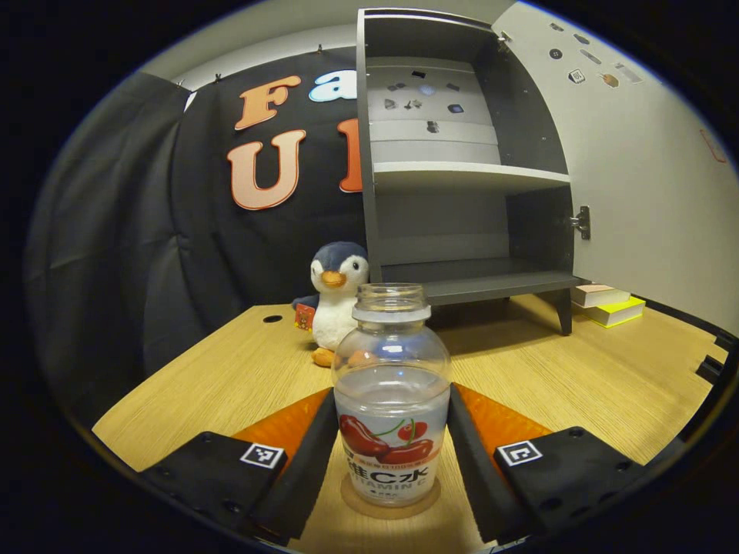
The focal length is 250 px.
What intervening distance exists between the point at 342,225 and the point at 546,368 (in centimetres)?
69.9

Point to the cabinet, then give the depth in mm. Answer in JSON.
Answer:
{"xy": [460, 177], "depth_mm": 333}

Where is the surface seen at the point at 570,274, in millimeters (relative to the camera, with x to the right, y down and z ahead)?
(356, -7, 333)

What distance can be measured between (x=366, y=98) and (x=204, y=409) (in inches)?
22.14

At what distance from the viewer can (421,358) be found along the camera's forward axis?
10.2 centimetres

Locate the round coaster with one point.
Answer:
(391, 504)

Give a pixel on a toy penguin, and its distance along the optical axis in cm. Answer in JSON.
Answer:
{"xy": [335, 296], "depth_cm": 38.8}

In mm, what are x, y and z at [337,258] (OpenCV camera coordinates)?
(-50, -33, 379)

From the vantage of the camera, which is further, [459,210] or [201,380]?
[459,210]

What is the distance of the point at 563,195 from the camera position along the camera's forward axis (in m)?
0.32

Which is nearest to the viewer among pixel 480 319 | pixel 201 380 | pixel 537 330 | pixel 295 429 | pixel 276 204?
pixel 295 429

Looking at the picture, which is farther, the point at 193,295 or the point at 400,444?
the point at 193,295

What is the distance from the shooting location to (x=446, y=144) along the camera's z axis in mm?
539

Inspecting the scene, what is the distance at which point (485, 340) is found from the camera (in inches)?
16.51

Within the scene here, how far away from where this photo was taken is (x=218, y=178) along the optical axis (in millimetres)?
763

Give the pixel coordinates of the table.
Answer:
[591, 377]

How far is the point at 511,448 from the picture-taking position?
0.180ft

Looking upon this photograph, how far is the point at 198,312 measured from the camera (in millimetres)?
796

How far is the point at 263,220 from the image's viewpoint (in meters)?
0.78

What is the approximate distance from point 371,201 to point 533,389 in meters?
0.36

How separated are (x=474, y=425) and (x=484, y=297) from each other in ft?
0.89
